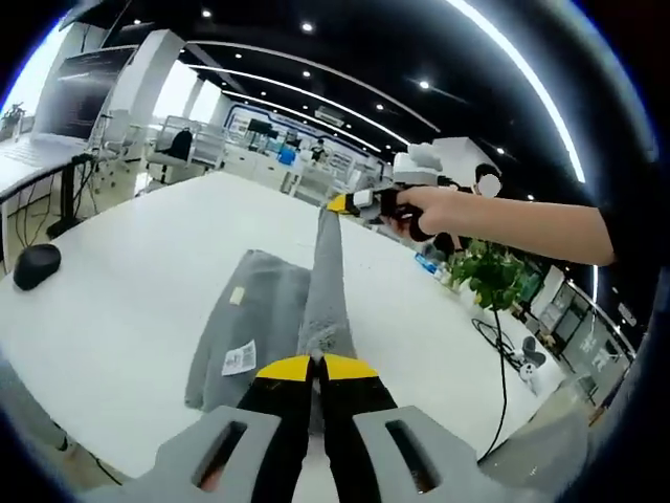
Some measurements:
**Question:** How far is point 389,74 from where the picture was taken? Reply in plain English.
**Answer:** Approximately 2570 mm.

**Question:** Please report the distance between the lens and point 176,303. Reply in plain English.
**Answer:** The depth is 235 mm.

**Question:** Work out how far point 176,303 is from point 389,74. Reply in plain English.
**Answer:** The distance is about 3937 mm.

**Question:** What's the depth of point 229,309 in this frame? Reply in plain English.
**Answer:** It's about 276 mm away.

